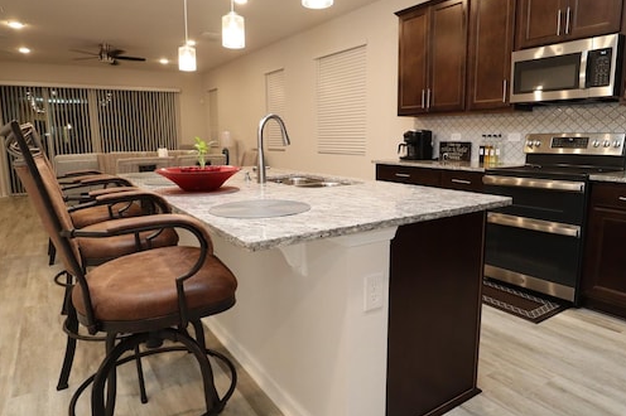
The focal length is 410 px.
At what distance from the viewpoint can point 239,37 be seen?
87.1 inches

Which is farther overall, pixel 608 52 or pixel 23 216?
pixel 23 216

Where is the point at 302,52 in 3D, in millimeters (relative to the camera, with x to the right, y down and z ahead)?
(-152, -2275, 5913)

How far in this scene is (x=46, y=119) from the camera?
8.58 meters

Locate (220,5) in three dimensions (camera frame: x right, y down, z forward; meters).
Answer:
(-1.07, -2.33, 4.68)

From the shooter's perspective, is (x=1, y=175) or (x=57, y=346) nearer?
(x=57, y=346)

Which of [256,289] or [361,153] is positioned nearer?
[256,289]

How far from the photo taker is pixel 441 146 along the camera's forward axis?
414 cm

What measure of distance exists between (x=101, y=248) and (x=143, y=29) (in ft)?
16.3

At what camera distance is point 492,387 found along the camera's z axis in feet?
6.14

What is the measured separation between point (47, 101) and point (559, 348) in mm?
9799

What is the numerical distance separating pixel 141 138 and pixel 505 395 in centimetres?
946

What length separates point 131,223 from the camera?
3.73ft

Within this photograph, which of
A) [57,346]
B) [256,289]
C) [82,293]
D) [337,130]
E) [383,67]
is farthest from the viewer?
[337,130]

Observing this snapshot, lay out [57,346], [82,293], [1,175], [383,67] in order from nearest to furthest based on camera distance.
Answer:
[82,293], [57,346], [383,67], [1,175]

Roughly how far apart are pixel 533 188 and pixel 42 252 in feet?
15.0

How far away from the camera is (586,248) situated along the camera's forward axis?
261cm

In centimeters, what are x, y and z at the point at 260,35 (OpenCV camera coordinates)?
(-78, -258, 607)

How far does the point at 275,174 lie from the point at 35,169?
6.24 feet

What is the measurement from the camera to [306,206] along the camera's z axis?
1514 mm

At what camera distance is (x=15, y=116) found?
8377 millimetres

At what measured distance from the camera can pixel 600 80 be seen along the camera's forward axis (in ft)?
8.62

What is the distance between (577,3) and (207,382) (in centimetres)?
321
